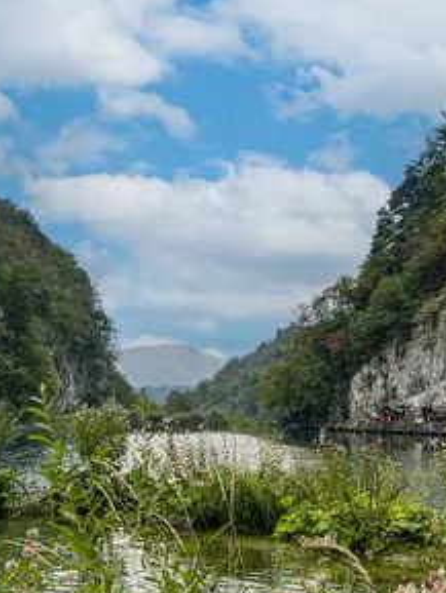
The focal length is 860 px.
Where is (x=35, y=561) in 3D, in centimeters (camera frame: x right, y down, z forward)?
(-49, 70, 220)

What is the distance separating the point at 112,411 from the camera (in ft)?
63.4

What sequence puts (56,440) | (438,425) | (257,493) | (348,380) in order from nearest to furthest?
(56,440)
(257,493)
(438,425)
(348,380)

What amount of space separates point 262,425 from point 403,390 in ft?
178

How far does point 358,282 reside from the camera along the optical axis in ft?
256

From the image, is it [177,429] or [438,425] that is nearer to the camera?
[177,429]

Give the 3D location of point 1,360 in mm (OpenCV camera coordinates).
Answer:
(-19637, 5671, 76093)

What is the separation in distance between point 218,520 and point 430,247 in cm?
5770

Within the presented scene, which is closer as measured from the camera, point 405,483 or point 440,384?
point 405,483

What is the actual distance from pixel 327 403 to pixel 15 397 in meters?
27.6

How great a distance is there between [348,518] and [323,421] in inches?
2592

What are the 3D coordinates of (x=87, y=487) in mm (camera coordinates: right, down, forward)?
(-415, 584, 2588)

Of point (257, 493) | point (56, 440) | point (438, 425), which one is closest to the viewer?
point (56, 440)

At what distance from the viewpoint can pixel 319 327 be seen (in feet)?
261

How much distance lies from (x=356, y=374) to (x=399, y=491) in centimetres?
6026

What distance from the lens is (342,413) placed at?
74936 millimetres

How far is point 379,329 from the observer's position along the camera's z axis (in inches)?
2768

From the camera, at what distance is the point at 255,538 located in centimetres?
1312

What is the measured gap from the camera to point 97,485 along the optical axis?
226cm

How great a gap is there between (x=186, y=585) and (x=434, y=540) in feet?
35.8

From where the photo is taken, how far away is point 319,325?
80091 millimetres

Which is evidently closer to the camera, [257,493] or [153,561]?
[153,561]

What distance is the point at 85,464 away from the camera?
99.4 inches
